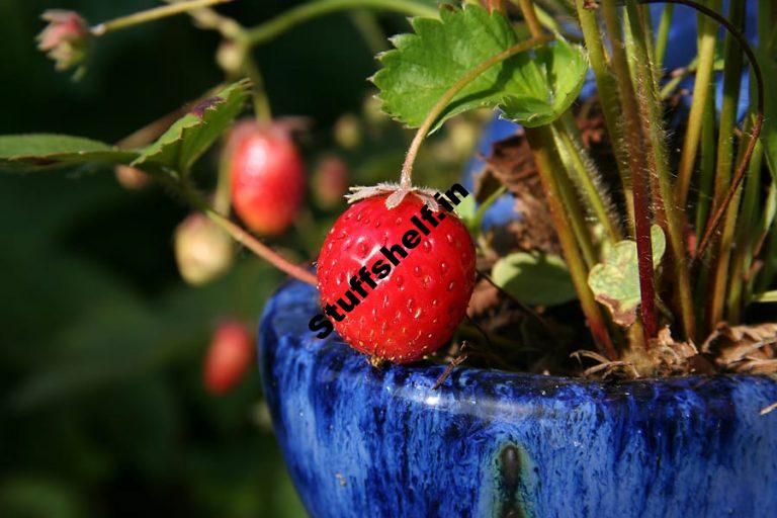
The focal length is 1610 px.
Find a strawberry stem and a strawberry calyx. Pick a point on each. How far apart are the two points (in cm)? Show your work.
Strawberry stem: at (450, 96), depth ≈ 30.2 cm
Strawberry calyx: at (393, 194), depth ≈ 30.2 cm
Offset in the image plane ≈ 2.1 cm
Depth offset = 30.2 - 30.2 = 0.0 cm
Distance = √(offset in the image plane² + depth offset²) = √(2.1² + 0.0²) = 2.1 cm
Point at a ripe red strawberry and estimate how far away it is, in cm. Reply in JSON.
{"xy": [399, 283], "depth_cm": 30.0}
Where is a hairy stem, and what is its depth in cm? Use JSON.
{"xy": [567, 236], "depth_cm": 32.2}
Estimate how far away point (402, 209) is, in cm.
30.3
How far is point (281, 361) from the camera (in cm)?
33.4
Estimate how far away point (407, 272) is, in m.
0.300
